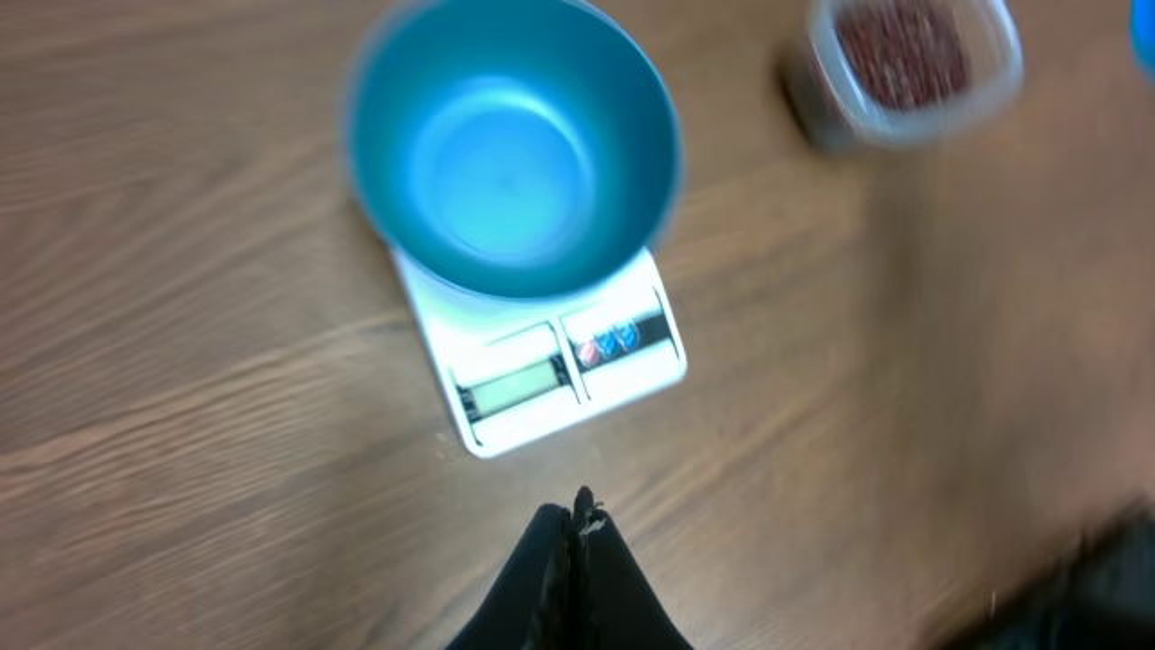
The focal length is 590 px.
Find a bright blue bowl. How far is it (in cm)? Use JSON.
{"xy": [515, 136], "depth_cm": 35.6}
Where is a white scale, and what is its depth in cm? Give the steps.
Location: (544, 362)
Endpoints: (432, 358), (658, 276)
Apparent size = √((658 - 432)² + (358 - 276)²) = 240 px
Real size ≈ 15.2 cm
Distance from the camera = focal length × real size / apparent size = 590 × 15.2 / 240 = 37.4 cm
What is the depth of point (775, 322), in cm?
42.7
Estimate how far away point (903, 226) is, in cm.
46.7
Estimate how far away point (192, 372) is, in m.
0.33
